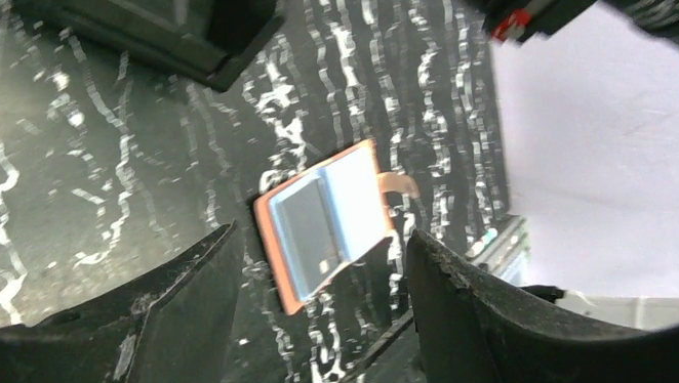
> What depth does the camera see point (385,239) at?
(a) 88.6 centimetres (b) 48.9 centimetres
(b) 48.9 centimetres
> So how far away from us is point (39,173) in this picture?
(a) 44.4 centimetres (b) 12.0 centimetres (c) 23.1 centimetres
(c) 23.1 centimetres
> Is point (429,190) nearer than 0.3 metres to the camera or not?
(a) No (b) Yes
(a) No
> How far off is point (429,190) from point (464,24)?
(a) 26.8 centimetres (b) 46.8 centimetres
(a) 26.8 centimetres
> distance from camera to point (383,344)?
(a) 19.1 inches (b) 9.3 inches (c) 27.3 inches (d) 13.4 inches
(a) 19.1 inches
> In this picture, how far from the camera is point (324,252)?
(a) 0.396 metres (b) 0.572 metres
(a) 0.396 metres
